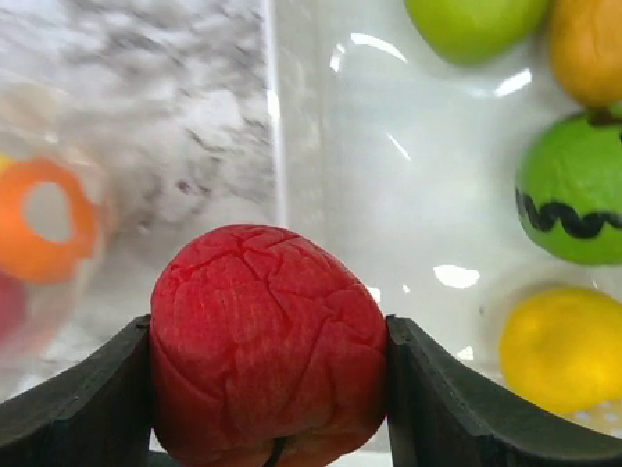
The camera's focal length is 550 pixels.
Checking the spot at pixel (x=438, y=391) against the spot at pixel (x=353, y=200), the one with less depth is the spot at pixel (x=438, y=391).
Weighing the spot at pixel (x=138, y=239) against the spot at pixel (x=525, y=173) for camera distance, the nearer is the spot at pixel (x=525, y=173).
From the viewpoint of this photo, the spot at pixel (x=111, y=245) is 40.1 cm away.
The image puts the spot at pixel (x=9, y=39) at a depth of 39.6 cm.
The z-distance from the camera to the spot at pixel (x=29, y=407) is 8.5 cm.
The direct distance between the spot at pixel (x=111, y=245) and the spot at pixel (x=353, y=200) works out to 18.4 cm.
